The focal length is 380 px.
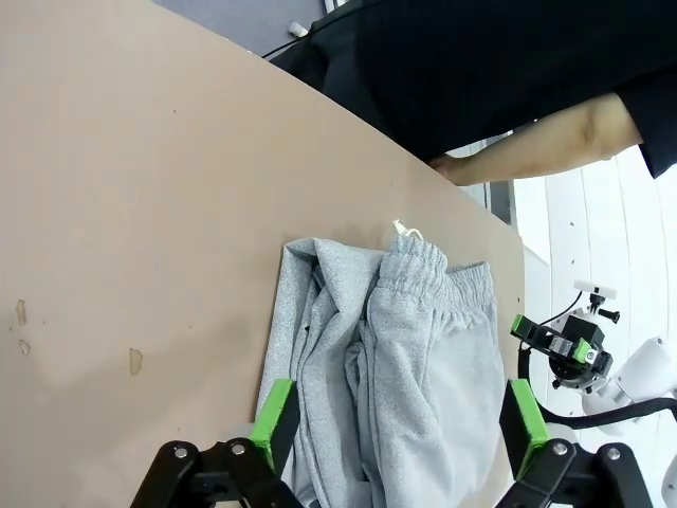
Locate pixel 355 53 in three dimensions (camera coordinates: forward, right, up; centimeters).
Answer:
(48.1, 2.5, 28.7)

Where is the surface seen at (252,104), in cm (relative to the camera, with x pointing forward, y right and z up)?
(21.8, -5.3, 9.5)

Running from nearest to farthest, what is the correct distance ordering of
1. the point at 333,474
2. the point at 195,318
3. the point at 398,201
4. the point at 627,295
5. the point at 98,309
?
1. the point at 98,309
2. the point at 195,318
3. the point at 333,474
4. the point at 398,201
5. the point at 627,295

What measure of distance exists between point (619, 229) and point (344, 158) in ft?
5.276

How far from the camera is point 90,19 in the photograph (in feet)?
0.434

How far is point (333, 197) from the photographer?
10.83 inches

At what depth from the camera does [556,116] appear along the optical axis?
38.6 centimetres

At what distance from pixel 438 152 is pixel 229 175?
398mm

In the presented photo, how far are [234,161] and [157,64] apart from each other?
71 mm

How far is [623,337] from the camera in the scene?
1.291m

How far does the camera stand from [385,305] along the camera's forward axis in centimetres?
24.6

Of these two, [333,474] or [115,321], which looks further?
[333,474]

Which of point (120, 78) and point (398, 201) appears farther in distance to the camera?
point (398, 201)

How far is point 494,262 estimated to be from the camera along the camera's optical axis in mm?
585

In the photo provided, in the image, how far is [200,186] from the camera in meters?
0.189

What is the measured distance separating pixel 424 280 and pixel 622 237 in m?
1.586

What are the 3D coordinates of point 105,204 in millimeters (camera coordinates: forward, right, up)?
(148, -104, 24)

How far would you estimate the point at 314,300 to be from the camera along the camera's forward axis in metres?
0.243

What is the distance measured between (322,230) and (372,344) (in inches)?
3.35

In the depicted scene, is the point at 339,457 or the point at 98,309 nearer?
the point at 98,309

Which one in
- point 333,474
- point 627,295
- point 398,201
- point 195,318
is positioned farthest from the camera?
point 627,295

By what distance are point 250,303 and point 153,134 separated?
0.346 feet

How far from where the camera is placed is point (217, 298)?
7.64 inches
